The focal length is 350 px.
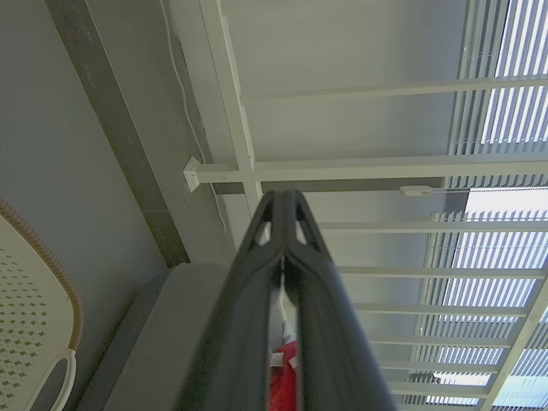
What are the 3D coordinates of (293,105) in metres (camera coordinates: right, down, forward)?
(0.058, -0.299, 1.014)

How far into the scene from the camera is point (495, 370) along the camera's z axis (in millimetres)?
1438

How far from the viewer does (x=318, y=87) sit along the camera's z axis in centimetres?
96.9

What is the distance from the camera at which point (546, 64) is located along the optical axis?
2.452 feet

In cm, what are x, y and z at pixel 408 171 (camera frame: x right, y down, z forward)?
(32.2, -8.4, 82.7)

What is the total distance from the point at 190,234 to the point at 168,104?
345mm

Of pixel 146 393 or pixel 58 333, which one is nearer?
pixel 58 333

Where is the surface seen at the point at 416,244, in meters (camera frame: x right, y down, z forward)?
(0.479, 0.128, 1.174)

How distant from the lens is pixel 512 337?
1.275m

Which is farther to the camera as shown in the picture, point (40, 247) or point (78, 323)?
point (78, 323)

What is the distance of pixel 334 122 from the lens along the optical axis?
103.5 centimetres

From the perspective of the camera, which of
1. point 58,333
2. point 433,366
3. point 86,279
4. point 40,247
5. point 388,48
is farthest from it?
point 433,366

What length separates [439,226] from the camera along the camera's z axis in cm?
101.5

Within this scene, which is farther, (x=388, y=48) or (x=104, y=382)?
(x=388, y=48)

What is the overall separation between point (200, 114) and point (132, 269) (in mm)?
483

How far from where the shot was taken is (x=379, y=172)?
0.842 m

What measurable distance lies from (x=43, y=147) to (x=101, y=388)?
41.6 centimetres

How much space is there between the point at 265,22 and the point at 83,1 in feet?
1.549

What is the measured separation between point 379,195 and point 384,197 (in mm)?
19

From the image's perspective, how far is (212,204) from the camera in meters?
1.111

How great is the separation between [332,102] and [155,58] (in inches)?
19.50

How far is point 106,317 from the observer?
2.329 ft

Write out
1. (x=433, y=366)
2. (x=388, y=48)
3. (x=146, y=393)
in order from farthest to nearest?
(x=433, y=366) > (x=388, y=48) > (x=146, y=393)
